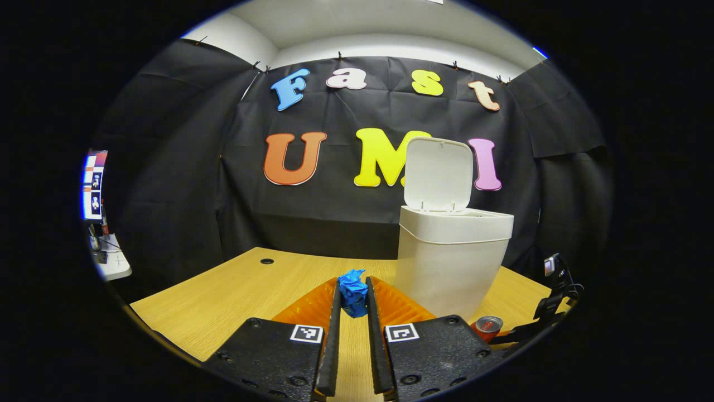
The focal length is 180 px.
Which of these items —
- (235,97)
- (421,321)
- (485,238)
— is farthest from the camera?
(235,97)

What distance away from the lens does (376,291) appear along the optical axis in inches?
4.31

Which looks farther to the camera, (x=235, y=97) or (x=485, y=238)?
(x=235, y=97)

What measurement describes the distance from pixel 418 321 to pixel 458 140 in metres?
0.855

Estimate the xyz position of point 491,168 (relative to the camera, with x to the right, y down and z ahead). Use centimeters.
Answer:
(63.6, -18.7, 63.2)

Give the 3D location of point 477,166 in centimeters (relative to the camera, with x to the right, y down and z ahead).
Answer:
(55.3, -19.3, 64.6)

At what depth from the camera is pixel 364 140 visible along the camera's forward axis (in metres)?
0.720

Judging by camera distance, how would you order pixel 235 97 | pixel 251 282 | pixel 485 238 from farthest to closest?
pixel 235 97 > pixel 251 282 > pixel 485 238

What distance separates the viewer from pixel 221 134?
0.631 meters

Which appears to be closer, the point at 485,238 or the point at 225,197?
the point at 485,238

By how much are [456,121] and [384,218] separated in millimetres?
649

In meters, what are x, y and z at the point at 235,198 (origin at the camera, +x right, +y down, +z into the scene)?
(-0.555, -0.029, 0.700)

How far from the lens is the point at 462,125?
0.682m

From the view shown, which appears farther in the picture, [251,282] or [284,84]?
[284,84]

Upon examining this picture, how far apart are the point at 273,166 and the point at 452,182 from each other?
2.296ft

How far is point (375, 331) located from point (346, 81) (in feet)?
3.344

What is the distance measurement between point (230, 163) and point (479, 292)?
3.312 feet

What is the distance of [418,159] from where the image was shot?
376mm

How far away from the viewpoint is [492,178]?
2.075 feet

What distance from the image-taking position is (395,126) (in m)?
0.718

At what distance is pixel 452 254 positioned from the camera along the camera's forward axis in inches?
8.28

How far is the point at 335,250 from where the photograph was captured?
0.717 metres

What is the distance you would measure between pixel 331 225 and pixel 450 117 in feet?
2.668
